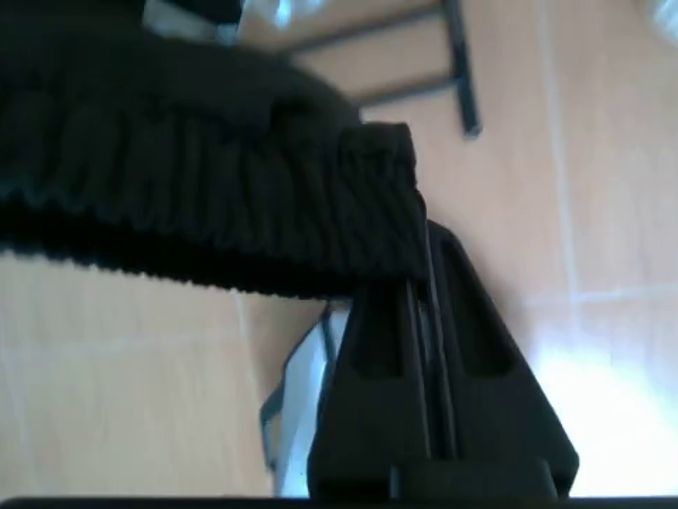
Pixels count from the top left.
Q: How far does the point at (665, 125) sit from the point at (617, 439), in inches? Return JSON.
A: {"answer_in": 28.7}
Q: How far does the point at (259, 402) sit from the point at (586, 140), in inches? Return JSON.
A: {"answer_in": 42.2}
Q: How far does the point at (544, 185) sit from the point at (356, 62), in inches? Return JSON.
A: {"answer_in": 21.3}
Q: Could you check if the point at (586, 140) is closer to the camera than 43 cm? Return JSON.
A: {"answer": false}
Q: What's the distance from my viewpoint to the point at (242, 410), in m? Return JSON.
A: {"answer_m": 1.331}
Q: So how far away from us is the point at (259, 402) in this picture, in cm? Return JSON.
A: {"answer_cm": 131.2}
